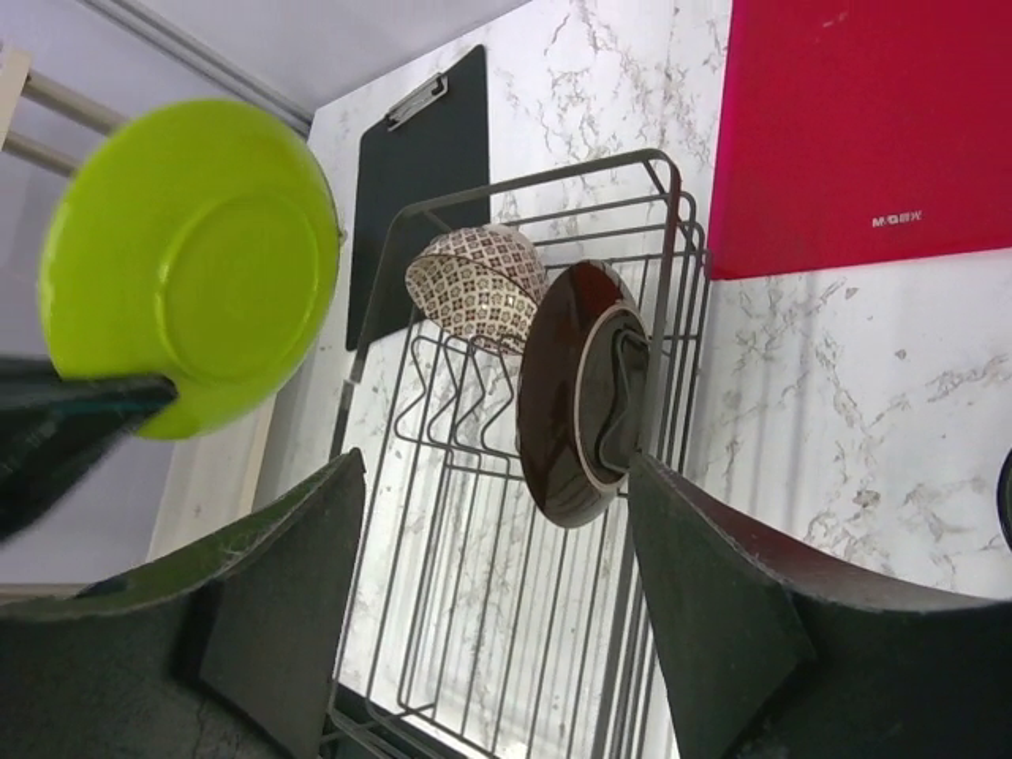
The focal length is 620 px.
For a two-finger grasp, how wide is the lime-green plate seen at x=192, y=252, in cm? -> 11.1 centimetres
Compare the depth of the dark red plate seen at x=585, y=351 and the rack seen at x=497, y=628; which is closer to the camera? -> the dark red plate
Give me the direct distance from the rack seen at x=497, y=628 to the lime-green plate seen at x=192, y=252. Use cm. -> 35.5 centimetres
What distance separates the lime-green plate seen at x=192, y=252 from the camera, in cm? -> 23.3 centimetres
